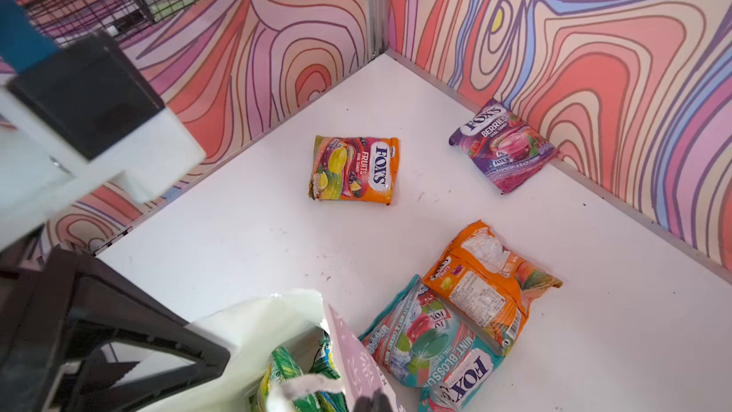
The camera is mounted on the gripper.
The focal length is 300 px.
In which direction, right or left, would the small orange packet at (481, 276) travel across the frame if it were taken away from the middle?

right

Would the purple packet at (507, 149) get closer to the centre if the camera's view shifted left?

no

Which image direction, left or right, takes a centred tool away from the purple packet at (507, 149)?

left

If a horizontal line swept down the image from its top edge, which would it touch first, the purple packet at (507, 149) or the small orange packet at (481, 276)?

the purple packet

